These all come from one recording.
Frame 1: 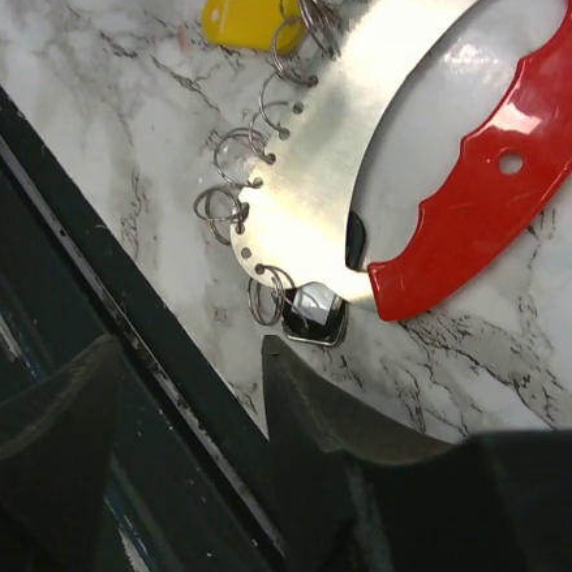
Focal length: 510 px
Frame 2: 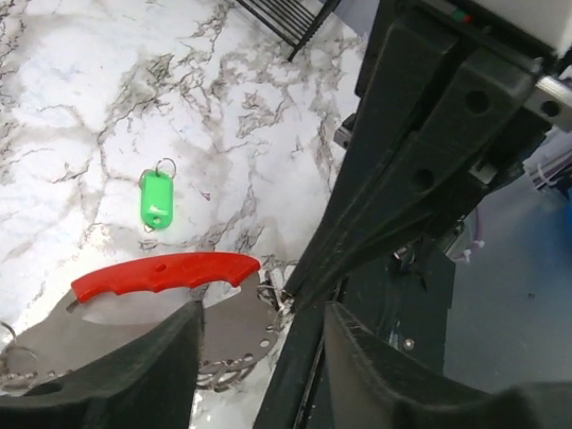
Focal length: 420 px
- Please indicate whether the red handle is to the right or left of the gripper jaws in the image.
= left
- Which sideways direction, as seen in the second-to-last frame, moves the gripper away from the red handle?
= left
